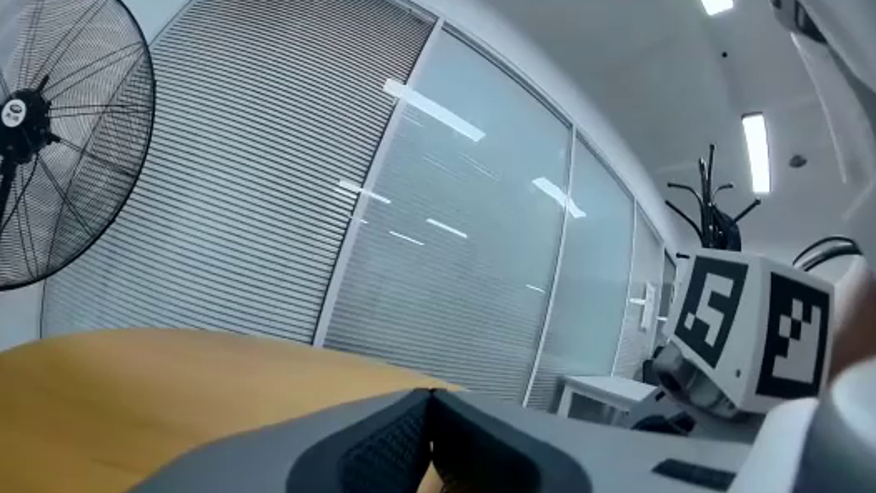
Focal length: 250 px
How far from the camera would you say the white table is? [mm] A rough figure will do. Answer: 1015 millimeters
